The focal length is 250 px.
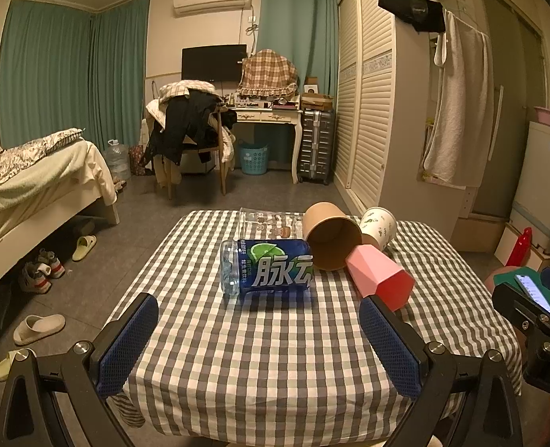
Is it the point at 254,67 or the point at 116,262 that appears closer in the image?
the point at 116,262

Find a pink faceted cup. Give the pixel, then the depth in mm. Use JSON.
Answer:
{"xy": [381, 280], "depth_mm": 255}

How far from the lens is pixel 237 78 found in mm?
2290

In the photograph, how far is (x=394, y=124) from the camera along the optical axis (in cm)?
104.2

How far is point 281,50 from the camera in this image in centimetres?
217.0

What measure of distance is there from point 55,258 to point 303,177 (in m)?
2.20

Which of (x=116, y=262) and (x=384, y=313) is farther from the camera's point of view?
(x=116, y=262)

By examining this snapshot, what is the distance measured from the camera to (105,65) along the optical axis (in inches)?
88.83

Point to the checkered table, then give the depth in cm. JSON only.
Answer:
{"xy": [267, 355], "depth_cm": 22.6}

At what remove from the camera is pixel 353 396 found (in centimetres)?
18.2

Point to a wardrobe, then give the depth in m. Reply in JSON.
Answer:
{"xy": [380, 111], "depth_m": 1.281}

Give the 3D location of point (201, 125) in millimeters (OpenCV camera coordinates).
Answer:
(-452, -619, 1408)

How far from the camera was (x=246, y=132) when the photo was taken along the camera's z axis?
257.3 cm

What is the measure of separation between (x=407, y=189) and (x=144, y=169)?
254.7 cm

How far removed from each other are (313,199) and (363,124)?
2.437 feet

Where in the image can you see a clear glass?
(267, 222)

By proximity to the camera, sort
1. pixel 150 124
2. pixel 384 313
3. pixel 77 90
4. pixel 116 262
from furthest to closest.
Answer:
pixel 77 90 > pixel 150 124 > pixel 116 262 > pixel 384 313

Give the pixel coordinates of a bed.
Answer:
[17,187]

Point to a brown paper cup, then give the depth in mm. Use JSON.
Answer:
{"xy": [331, 235], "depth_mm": 396}

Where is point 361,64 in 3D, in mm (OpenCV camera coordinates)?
(690, -1225, 1532)

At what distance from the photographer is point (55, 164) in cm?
79.8

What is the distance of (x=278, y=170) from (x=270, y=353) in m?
2.57

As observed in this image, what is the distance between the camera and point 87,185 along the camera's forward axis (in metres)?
1.10
